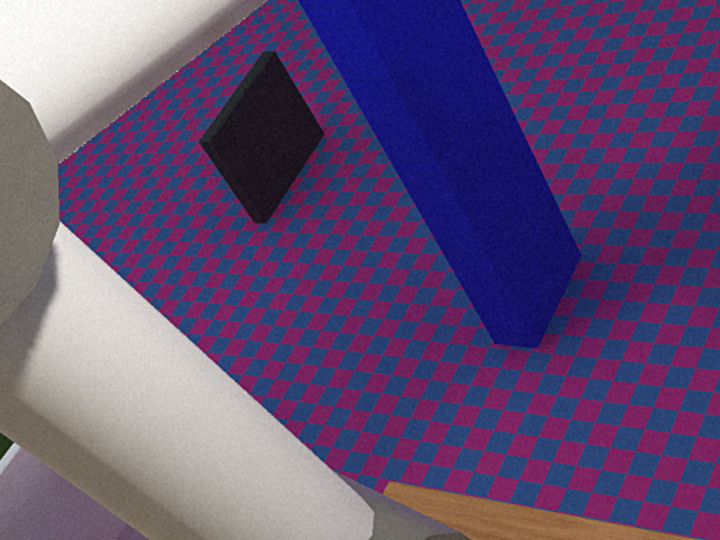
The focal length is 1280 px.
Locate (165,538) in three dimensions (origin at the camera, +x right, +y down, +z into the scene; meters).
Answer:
(-0.072, 0.099, 0.474)

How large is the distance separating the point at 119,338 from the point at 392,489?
0.37 m

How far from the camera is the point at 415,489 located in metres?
0.75

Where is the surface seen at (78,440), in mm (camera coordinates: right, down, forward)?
(-94, 57, 424)

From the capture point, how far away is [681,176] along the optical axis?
85.50 inches

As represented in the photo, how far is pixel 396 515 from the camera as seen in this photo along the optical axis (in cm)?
54.6

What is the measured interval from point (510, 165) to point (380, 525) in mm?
1446

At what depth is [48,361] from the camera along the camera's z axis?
40.2 centimetres

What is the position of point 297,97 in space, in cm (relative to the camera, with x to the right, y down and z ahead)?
(-12.9, -35.8, 266.0)

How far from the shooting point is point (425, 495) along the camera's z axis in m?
0.75

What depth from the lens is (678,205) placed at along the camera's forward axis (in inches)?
83.71

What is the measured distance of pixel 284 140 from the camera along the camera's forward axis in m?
2.63

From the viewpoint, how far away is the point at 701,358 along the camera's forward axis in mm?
1888

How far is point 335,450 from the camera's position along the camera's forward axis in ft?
6.83
